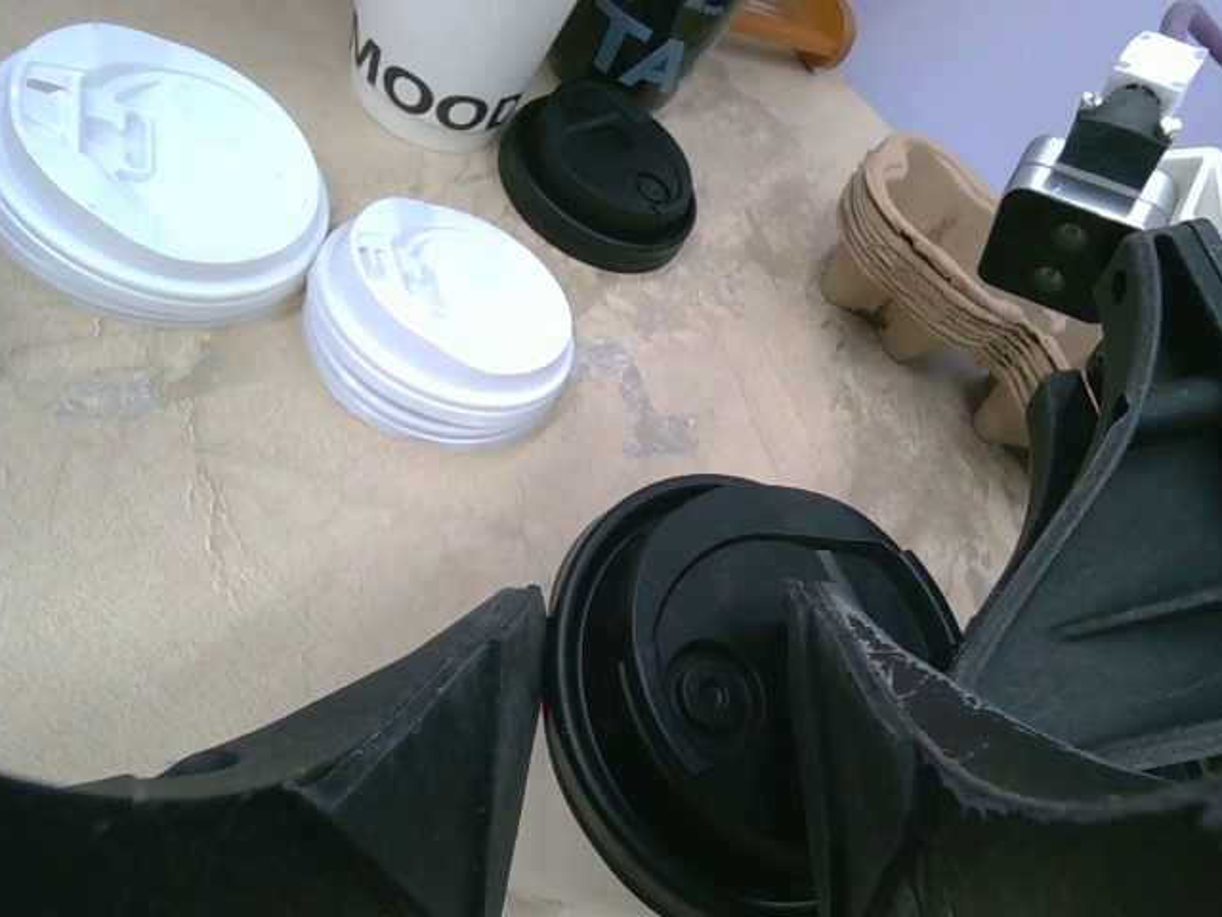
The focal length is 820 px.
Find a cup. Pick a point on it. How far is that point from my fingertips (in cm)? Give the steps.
Where the fingertips would meet: at (667, 605), depth: about 14.8 cm
Cup: at (447, 56), depth: about 29.2 cm
Ahead = object depth - fingertip depth = 29.2 - 14.8 = 14.4 cm
Right of the fingertips: about -8.7 cm
Down from the fingertips: about -17.2 cm
Distance = sqrt(ahead^2 + right^2 + down^2) = sqrt(14.4^2 + (-8.7)^2 + (-17.2)^2) = 24.1 cm
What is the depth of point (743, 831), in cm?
12.2
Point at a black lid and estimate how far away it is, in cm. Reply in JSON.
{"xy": [594, 170], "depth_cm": 33.5}
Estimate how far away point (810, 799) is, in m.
0.128
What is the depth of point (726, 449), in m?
0.337
